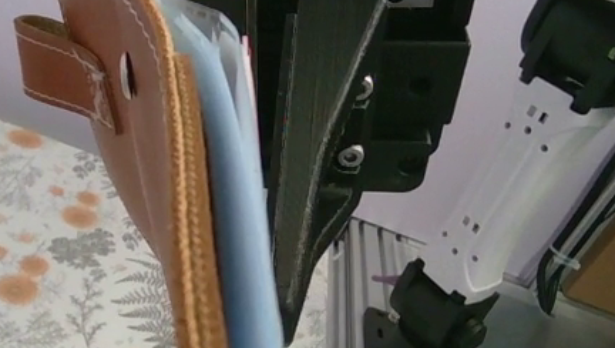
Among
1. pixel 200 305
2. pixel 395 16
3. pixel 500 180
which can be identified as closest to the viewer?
pixel 200 305

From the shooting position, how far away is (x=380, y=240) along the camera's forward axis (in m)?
0.915

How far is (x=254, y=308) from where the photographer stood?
79mm

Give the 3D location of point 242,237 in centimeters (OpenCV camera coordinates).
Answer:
(-0.9, 0.9, 8.6)

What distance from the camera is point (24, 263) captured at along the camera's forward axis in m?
0.585

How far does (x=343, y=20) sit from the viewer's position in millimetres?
138

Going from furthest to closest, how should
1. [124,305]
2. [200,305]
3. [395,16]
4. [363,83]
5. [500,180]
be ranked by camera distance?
[124,305] → [500,180] → [395,16] → [363,83] → [200,305]

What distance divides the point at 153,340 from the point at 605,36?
17.47 inches

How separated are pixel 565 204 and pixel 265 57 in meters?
0.848

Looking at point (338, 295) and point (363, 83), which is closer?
point (363, 83)

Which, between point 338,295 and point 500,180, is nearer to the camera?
point 500,180

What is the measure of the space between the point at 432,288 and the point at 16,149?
0.530 meters

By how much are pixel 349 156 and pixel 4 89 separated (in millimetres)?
825

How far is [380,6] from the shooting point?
5.58 inches

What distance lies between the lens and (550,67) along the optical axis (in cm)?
49.2

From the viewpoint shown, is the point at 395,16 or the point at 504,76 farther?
the point at 504,76

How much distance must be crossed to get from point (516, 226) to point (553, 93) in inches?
4.38

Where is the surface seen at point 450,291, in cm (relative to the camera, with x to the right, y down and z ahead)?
(12.6, 10.6, 56.5)

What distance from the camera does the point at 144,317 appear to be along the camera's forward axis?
1.931 feet

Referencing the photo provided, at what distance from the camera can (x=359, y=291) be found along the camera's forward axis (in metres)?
0.780

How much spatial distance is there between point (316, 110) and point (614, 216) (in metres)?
0.891

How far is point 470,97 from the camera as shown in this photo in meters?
0.853

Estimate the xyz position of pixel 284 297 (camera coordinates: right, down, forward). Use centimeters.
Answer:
(-0.5, 2.3, 11.4)
